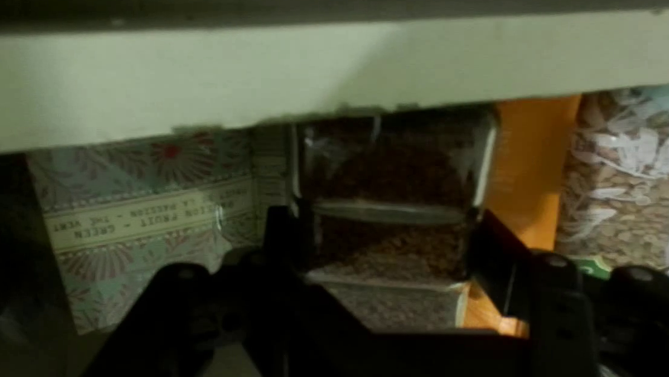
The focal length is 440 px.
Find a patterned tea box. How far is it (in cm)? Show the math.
Location: (145, 223)
Endpoints: (50, 243), (256, 214)
Apparent size = sqrt((256 - 50)^2 + (243 - 214)^2) = 208 px
Physical size ≈ 7.2 cm
Distance = focal length * physical size / apparent size = 440 * 7.2 / 208 = 15.2 cm
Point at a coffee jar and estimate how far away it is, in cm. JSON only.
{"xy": [387, 175], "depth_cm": 12.0}
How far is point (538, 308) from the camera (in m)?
0.094
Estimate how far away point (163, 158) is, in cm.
14.9
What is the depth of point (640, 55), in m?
0.117
